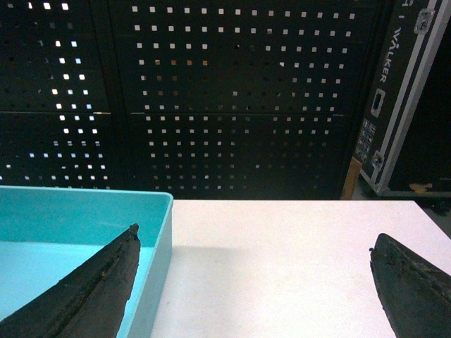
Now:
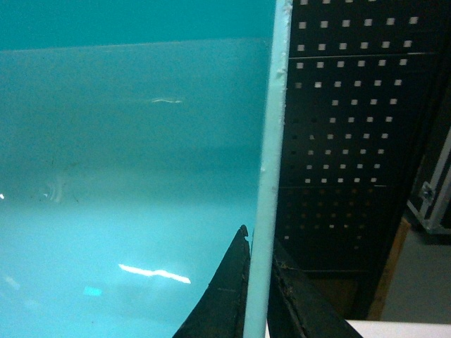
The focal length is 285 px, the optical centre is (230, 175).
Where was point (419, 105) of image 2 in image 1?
[366, 36]
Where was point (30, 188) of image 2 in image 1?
out of view
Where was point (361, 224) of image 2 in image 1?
[319, 153]
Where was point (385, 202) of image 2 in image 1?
[339, 130]
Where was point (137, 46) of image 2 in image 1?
out of view
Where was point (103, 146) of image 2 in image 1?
out of view
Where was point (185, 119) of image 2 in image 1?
out of view
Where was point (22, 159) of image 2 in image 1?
out of view
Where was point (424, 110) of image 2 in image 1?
[370, 41]
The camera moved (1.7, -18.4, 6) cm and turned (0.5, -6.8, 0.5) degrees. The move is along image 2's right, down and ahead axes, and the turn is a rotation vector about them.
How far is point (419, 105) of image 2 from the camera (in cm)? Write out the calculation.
Match in image 1: (366, 36)
Lens distortion: small
With the camera's turn undone = (366, 36) rotated by (-0.5, 6.8, -0.5) degrees = (408, 28)
Parallax in y = 28 - 105 = -77 px
Pixels from centre = 28 - 175 = -147 px
Depth = (focal length · move down - pixels from centre · move ahead) / parallax = (285 · (-18.4) - (-147) · 6) / (-77) = (-5244 - (-882)) / (-77) = -4362 / (-77) = 56.6 cm
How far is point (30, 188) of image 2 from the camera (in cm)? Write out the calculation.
Match in image 1: out of view, so can't triangulate
Estimated depth ≈ 18.4 cm
